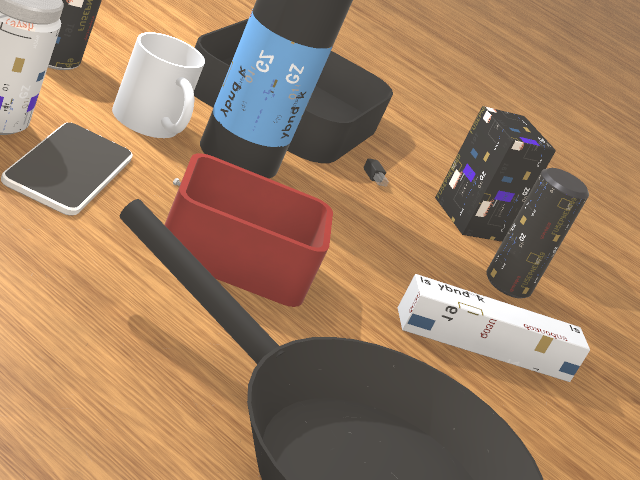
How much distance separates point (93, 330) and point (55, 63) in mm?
445

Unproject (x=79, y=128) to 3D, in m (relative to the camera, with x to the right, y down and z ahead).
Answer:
(-0.233, -0.108, 1.178)

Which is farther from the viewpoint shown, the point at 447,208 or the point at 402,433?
the point at 447,208

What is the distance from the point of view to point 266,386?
90.7cm

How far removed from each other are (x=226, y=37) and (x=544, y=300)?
495 millimetres

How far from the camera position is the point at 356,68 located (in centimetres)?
151.1

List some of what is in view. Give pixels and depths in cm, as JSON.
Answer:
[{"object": "plug", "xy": [376, 172], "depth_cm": 136.4}, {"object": "box", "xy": [492, 328], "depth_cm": 112.0}]

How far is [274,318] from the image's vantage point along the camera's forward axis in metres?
1.046

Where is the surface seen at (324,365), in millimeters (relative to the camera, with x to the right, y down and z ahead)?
(4, 100, 965)

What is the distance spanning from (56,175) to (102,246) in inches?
3.79

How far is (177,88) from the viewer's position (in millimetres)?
1221

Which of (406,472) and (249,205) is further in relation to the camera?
(249,205)

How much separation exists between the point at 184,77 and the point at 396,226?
0.275m

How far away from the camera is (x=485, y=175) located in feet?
4.333

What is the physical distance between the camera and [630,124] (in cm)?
196.0

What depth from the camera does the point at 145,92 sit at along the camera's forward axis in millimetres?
1220

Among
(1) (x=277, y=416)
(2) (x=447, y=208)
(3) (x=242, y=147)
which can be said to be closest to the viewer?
(1) (x=277, y=416)

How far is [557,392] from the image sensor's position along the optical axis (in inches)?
44.62
